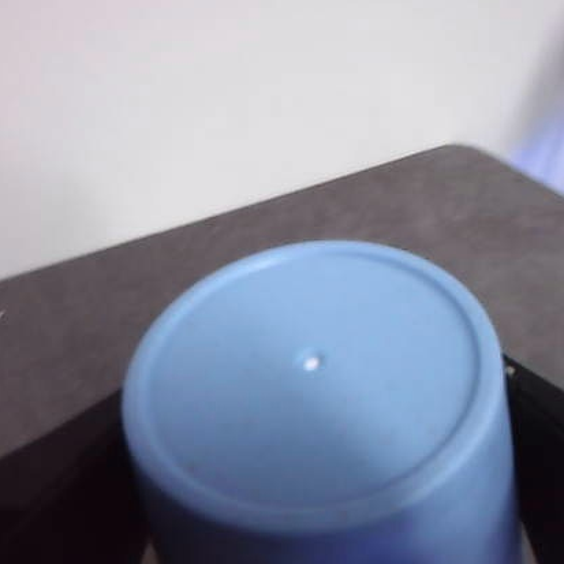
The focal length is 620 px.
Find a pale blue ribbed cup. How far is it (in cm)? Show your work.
Pixel: (314, 406)
Endpoints: (123, 409), (507, 409)
Size in the image = 507 - 123 = 384 px
True size ≈ 5.5 cm
Distance = focal length · true size / size in the image = 620 · 5.5 / 384 = 8.9 cm
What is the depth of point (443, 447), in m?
0.080
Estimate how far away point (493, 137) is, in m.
1.127
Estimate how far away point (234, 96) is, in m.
0.749
